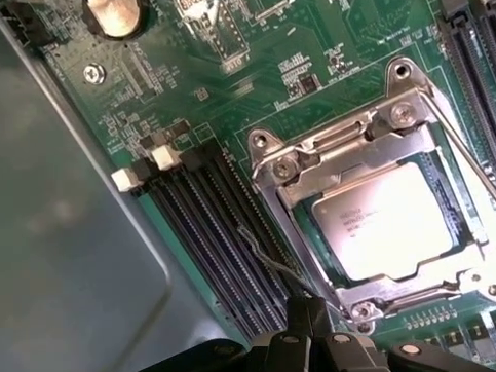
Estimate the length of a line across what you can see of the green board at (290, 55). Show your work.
True size ~ 15.1 cm
Endpoints: (42, 55), (444, 55)
Size in the image = 444 - 42 = 402 px
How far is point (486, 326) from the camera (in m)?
0.168
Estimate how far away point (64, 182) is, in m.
0.149
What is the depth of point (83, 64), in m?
0.158
